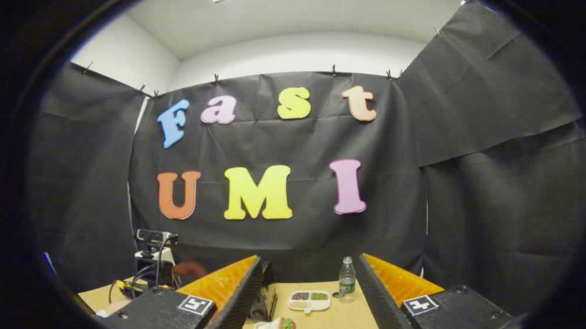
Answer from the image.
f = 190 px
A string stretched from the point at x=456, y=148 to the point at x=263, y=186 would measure 95.7 cm.
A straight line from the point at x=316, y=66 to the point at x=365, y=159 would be 85.6 cm long.
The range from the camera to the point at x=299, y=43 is 137.9 cm.
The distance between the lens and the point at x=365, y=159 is 94.6 cm.
